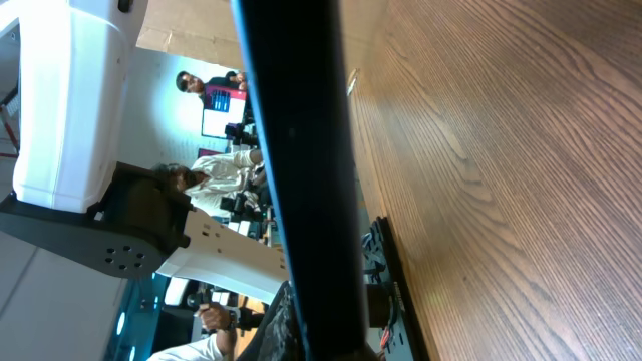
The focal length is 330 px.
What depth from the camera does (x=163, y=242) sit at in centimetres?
35.5

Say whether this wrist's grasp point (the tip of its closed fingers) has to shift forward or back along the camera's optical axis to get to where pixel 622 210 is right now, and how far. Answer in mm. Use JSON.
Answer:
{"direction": "forward", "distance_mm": 151}

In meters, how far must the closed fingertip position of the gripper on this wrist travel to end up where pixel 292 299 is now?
0.020

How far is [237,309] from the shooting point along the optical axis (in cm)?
142.2

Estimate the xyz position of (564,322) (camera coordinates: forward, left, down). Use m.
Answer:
(0.275, -0.210, 0.122)

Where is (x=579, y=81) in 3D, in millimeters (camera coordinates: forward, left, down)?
(287, -233, -87)

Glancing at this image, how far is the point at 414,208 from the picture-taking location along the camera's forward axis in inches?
19.70

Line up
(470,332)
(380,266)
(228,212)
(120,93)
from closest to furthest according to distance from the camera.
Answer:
(120,93)
(470,332)
(380,266)
(228,212)

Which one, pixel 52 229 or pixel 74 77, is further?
pixel 52 229

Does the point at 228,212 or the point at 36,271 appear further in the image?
the point at 36,271

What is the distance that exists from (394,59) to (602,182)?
1.423 ft

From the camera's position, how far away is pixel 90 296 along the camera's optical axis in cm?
353.3

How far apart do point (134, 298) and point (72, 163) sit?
4.089 m

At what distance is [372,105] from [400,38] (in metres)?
0.142

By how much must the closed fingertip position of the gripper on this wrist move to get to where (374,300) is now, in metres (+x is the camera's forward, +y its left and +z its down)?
(0.375, -0.082, 0.141)

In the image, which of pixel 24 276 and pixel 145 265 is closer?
pixel 145 265

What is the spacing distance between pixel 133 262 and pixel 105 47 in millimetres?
221

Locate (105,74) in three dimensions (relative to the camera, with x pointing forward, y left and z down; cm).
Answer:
(26.5, 17.4, -8.6)

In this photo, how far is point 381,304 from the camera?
47.0cm

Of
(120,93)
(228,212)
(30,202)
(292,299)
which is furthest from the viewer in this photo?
(228,212)

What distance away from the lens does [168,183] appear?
0.382m

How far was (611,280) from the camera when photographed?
0.808ft

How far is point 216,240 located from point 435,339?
310 mm

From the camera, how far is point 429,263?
0.451 meters

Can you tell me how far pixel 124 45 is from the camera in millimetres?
270

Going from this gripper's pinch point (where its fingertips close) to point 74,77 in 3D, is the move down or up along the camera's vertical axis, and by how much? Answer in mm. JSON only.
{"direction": "up", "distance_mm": 117}

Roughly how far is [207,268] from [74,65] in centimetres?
24.6
